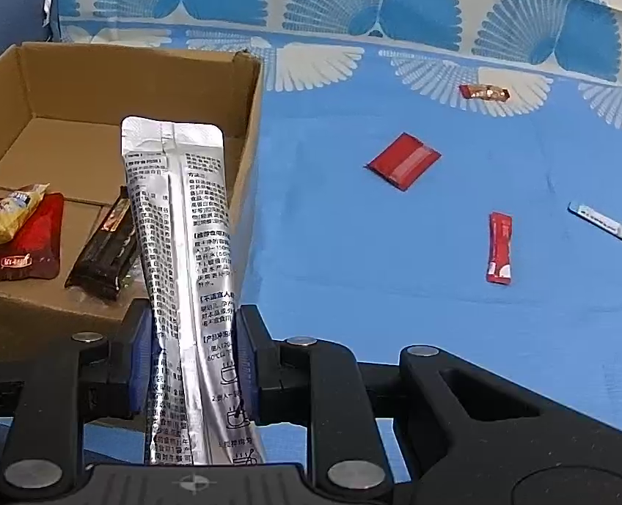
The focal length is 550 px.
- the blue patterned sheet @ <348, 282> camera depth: 50.7 centimeters
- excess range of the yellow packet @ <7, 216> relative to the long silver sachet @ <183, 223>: 26.8 centimeters
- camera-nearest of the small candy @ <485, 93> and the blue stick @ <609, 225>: the blue stick
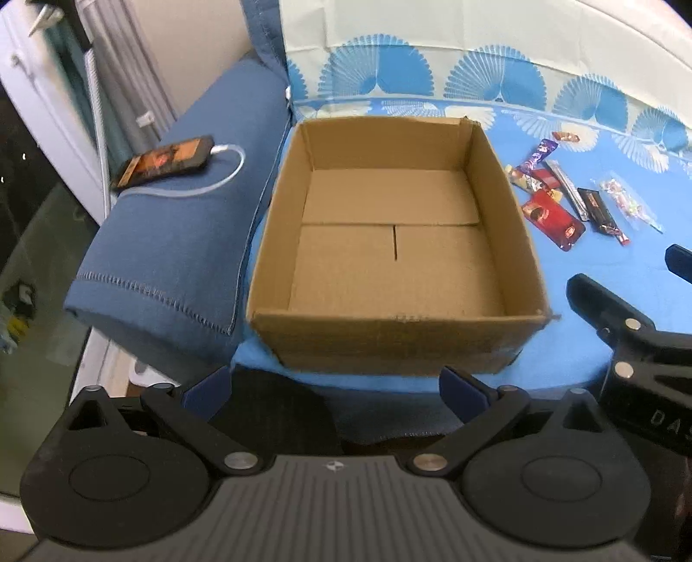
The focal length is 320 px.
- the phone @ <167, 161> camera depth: 35.8 centimeters
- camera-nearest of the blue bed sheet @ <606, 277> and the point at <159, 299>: the point at <159, 299>
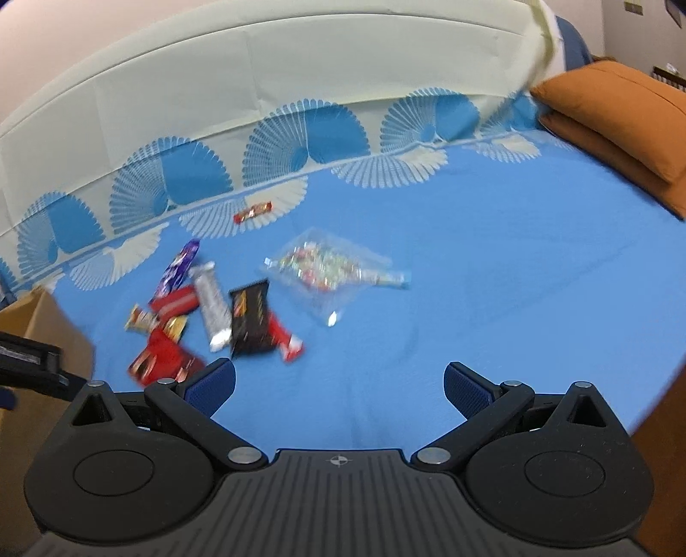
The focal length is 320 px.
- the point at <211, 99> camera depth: 50.4 centimeters
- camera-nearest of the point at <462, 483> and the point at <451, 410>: the point at <462, 483>
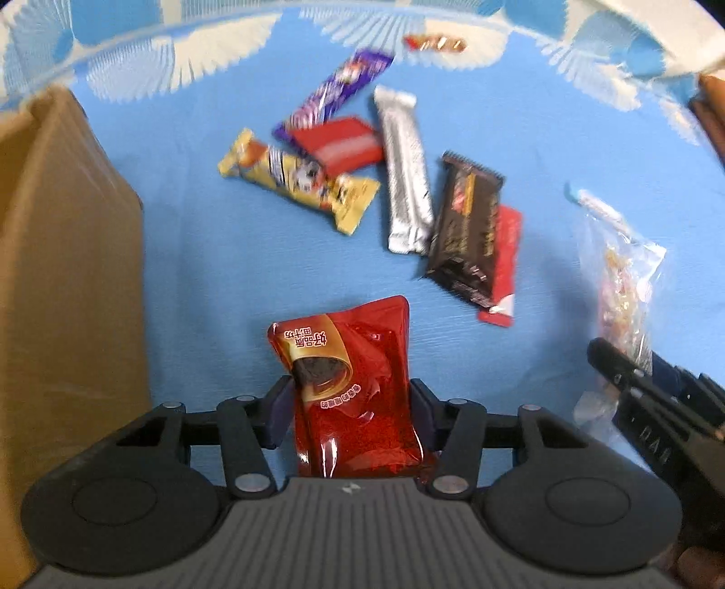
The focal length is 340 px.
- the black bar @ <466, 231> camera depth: 22.3 centimeters
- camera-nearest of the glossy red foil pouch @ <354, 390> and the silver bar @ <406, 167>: the glossy red foil pouch
